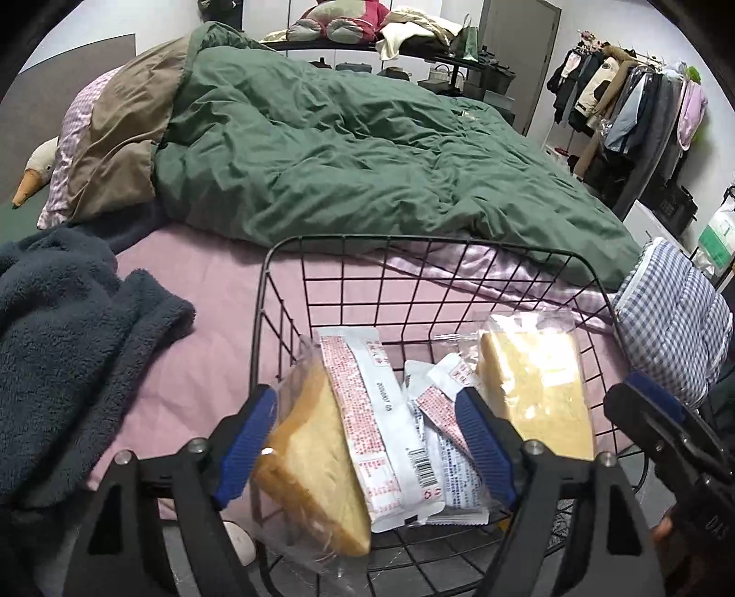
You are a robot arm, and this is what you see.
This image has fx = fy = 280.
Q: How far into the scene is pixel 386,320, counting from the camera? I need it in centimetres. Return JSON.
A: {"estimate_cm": 33.2}
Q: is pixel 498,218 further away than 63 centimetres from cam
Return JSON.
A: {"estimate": false}
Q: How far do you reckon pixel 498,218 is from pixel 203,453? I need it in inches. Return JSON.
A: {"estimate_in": 15.0}
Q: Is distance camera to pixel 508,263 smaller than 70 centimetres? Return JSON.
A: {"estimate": true}
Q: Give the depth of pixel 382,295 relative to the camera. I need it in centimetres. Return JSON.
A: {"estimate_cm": 34.1}
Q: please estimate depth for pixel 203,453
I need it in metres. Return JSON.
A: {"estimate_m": 0.065}
